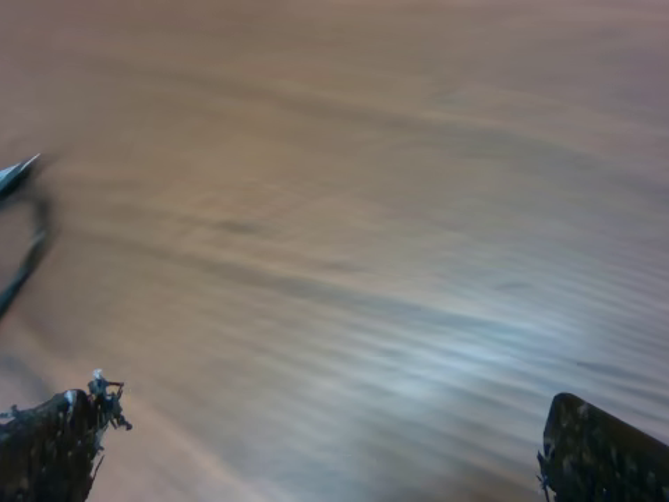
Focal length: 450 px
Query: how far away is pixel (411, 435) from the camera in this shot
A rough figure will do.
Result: 0.21 meters.
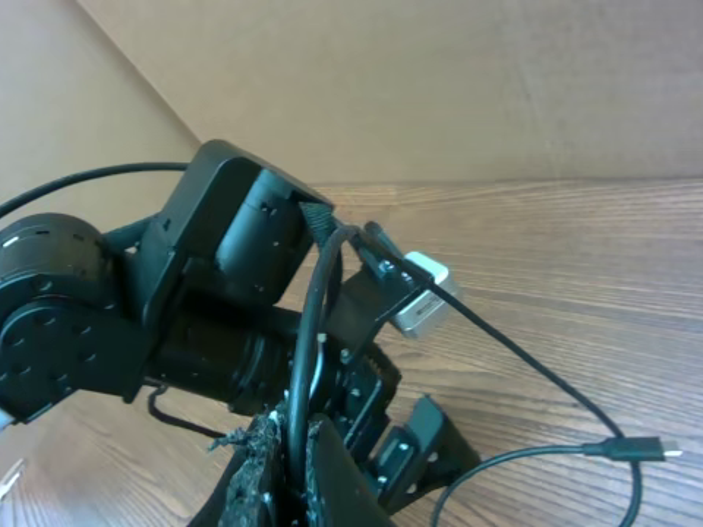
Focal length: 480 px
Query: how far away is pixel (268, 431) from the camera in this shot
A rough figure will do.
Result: 0.08 meters.
